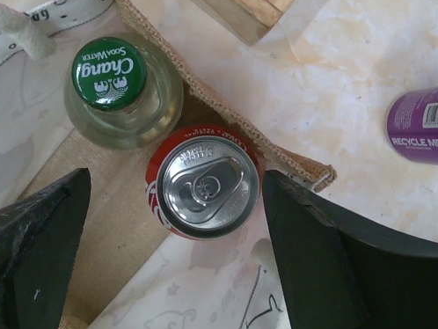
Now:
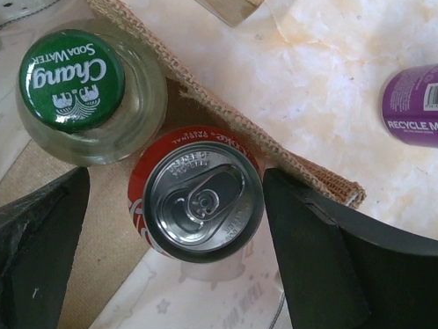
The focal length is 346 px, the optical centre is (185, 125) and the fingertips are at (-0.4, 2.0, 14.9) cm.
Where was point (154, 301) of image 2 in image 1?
[165, 284]
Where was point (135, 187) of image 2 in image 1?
[152, 172]
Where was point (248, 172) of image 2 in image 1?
[246, 165]
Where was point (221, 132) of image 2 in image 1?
[226, 130]
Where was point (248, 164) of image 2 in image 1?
[247, 159]
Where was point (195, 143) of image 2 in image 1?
[203, 137]
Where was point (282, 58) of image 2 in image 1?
[294, 75]
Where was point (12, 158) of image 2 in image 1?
[51, 151]
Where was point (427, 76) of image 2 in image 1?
[428, 96]
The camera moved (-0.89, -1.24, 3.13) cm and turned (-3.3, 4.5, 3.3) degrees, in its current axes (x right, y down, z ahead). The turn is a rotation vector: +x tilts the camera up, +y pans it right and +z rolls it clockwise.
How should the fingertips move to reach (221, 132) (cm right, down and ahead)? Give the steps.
Match in image 1: (226, 130)
Lens distortion: small
Corrected for the turn = (226, 130) rotated by (3.3, -4.5, -3.3) degrees = (198, 109)
Disparity in x = 198 - 221 = -23 px
Pixels from centre = 198 - 185 = 13 px
Depth = (focal length · move right - pixels from centre · move ahead) / disparity = (346 · (-0.89) - 13 · 3.13) / (-23) = (-307.94 - 40.69) / (-23) = -348.63 / (-23) = 15.2 cm
Right of the camera = (x - centre x) · depth / focal length = (221 - 185) · 15.2 / 346 = 1.6 cm
Down from the camera = (y - centre y) · depth / focal length = (132 - 125) · 15.2 / 346 = 0.3 cm
Offset = (right, down, depth) - fingertips = (1.6, 0.3, 15.2) - (-0.4, 2.0, 14.9) = (2.0, -1.7, 0.3) cm
Is that point where the fingertips would close? maybe
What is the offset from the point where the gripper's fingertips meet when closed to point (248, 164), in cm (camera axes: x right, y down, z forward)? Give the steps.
Match in image 1: (247, 159)
Lens distortion: small
Corrected for the turn = (247, 159) rotated by (3.3, -4.5, -3.3) degrees = (220, 136)
Disparity in x = 220 - 248 = -28 px
Pixels from centre = 220 - 185 = 35 px
Depth = (focal length · move right - pixels from centre · move ahead) / disparity = (346 · (-0.89) - 35 · 3.13) / (-28) = (-307.94 - 109.55) / (-28) = -417.49 / (-28) = 14.9 cm
Right of the camera = (x - centre x) · depth / focal length = (248 - 185) · 14.9 / 346 = 2.7 cm
Down from the camera = (y - centre y) · depth / focal length = (164 - 125) · 14.9 / 346 = 1.7 cm
Offset = (right, down, depth) - fingertips = (2.7, 1.7, 14.9) - (-0.4, 2.0, 14.9) = (3.1, -0.3, 0.0) cm
Is that point where the fingertips would close? maybe
